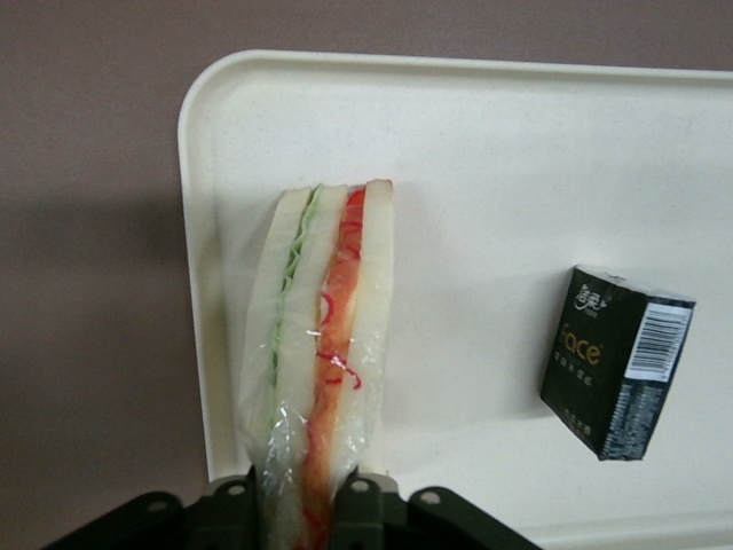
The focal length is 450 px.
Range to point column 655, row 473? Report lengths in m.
It's about 0.261 m away.
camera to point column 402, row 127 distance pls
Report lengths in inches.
7.8 in, roughly.
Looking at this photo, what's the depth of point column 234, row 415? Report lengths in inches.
About 8.4 in.
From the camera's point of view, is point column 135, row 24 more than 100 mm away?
Yes
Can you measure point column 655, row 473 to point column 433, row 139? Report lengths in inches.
Looks like 9.2 in.
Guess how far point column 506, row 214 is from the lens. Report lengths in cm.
Approximately 21.2 cm.
